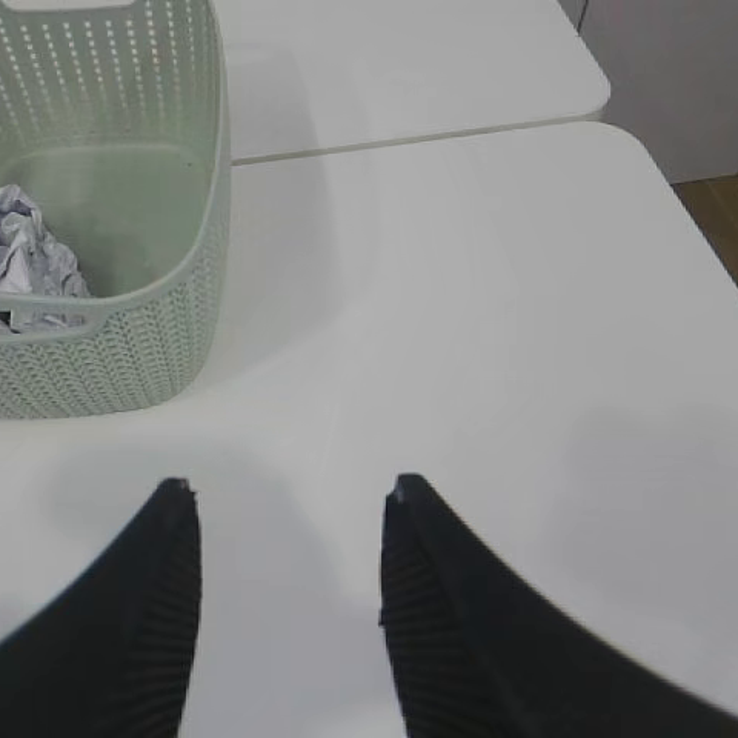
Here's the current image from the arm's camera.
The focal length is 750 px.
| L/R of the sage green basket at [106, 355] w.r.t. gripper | Left. |
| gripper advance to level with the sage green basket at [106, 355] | 15cm. |
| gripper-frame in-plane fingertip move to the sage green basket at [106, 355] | Left by 6cm, then down by 4cm. |
